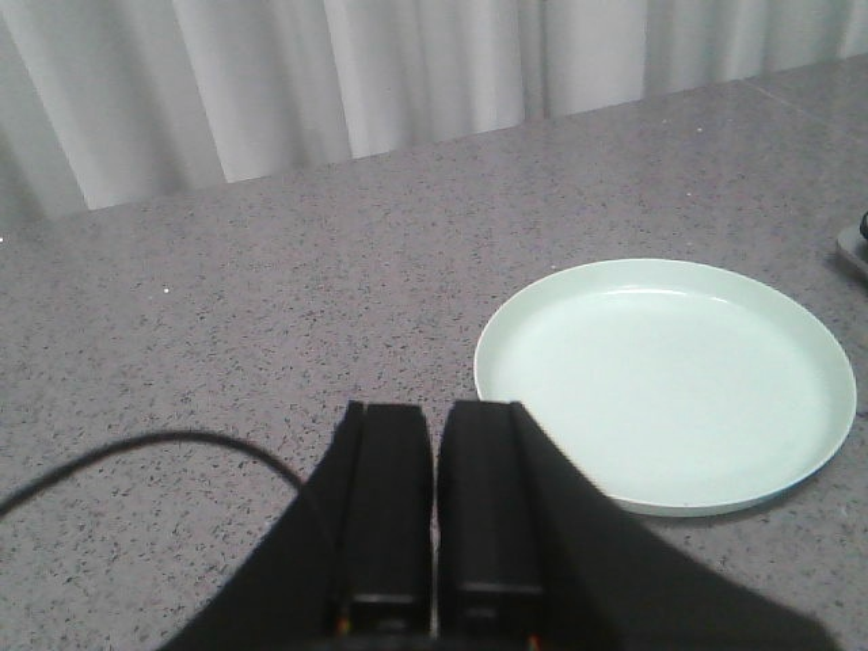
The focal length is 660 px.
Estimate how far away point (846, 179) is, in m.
0.505
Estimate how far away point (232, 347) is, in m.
0.433
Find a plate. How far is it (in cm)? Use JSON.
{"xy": [685, 383], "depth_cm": 35.2}
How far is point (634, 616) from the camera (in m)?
0.062
